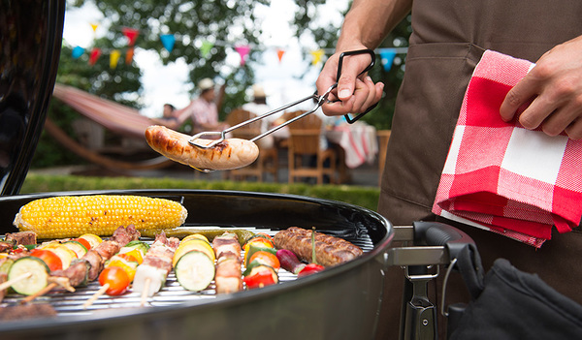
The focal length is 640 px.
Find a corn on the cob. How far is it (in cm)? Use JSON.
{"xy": [97, 214], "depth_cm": 79.7}
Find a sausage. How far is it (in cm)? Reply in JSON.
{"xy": [199, 154], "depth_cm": 69.5}
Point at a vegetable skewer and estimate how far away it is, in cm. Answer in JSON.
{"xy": [155, 266], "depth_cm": 63.8}
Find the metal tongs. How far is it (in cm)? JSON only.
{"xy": [283, 108], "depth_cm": 73.5}
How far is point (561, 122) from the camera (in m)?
0.642
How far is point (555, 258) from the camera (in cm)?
72.7
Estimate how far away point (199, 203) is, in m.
0.867
